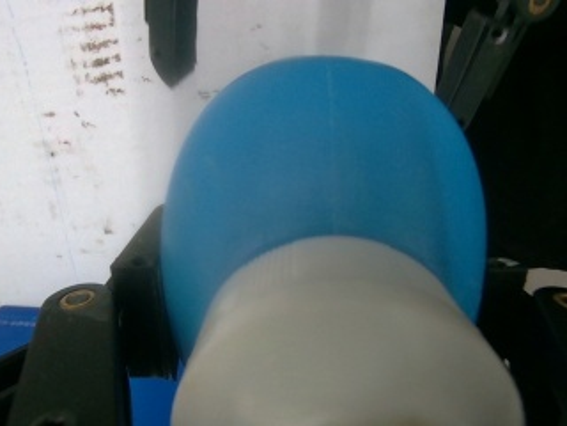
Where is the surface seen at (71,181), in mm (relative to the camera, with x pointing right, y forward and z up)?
(-176, 309, 26)

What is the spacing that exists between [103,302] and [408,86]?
0.278 ft

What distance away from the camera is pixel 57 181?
0.310 metres

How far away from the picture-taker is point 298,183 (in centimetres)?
8.1

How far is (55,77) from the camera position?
0.918 ft

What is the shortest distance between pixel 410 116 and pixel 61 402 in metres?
0.087

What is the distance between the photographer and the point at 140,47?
27.0 cm

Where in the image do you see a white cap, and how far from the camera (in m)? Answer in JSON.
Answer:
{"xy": [348, 354], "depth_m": 0.056}

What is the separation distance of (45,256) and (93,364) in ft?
1.072

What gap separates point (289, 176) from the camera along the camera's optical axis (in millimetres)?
82

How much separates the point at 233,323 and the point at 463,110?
11.6cm

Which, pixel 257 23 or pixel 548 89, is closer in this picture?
pixel 257 23

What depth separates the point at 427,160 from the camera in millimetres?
87

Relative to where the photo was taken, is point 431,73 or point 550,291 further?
point 431,73

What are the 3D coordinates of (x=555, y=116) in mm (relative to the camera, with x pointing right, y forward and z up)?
(265, 388, 94)

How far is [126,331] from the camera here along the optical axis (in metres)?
0.092

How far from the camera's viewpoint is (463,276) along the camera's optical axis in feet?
0.290

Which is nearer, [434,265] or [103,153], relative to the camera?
[434,265]
